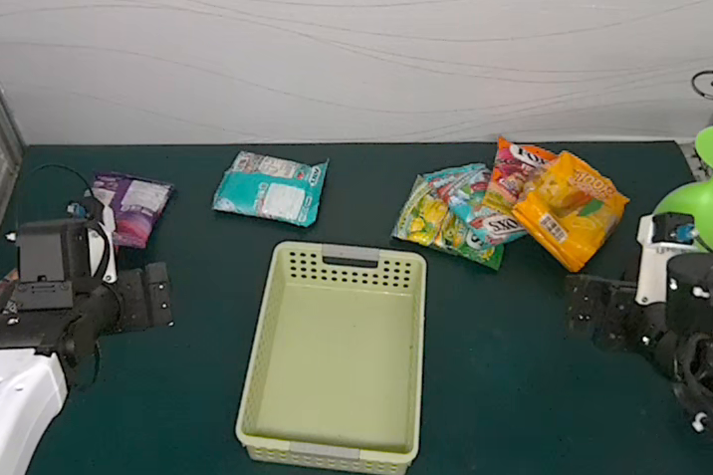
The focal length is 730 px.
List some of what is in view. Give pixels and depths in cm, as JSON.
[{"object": "teal mint candy bag", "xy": [289, 191], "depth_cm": 116.2}]
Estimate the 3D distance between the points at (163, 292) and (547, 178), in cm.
63.1
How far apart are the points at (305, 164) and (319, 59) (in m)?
0.174
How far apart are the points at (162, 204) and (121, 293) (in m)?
0.407
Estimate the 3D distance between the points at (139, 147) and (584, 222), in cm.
72.6
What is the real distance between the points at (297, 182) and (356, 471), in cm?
47.3
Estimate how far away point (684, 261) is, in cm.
63.5
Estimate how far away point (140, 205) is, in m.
1.124
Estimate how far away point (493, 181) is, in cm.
115.2
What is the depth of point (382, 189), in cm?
117.6
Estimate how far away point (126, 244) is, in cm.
108.1
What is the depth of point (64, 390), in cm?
59.2
